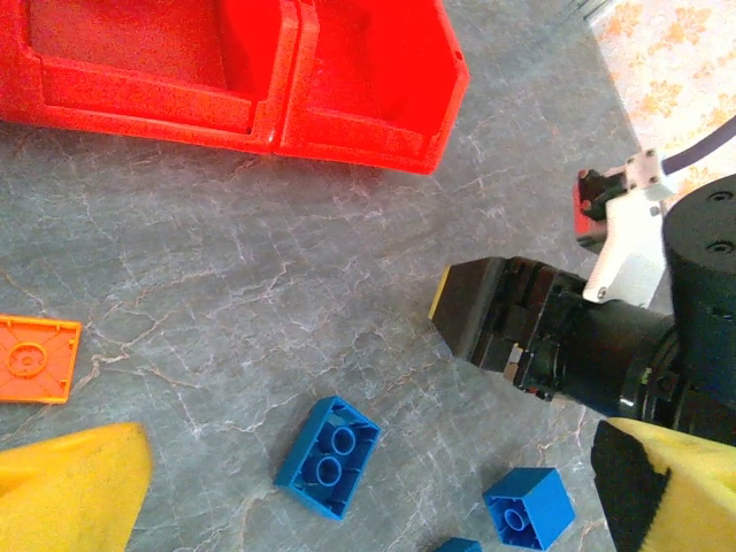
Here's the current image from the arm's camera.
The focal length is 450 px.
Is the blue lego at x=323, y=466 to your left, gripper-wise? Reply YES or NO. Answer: YES
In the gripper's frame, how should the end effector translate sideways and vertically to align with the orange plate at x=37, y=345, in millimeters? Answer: left 131 millimeters, down 30 millimeters
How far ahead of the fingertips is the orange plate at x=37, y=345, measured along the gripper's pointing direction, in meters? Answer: 0.077 meters
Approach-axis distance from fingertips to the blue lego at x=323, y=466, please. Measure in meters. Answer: 0.089 meters
